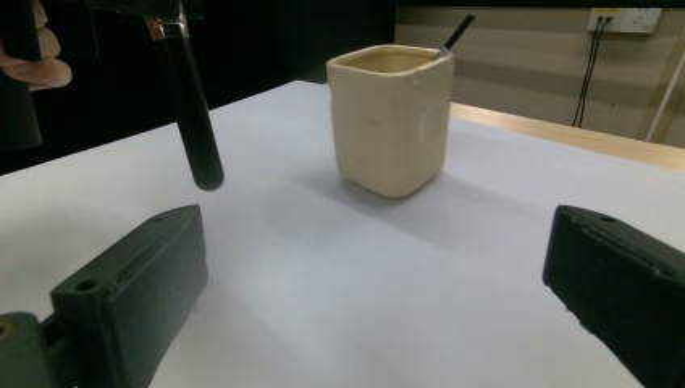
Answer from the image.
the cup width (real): 96 millimetres.
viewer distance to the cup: 256 millimetres.
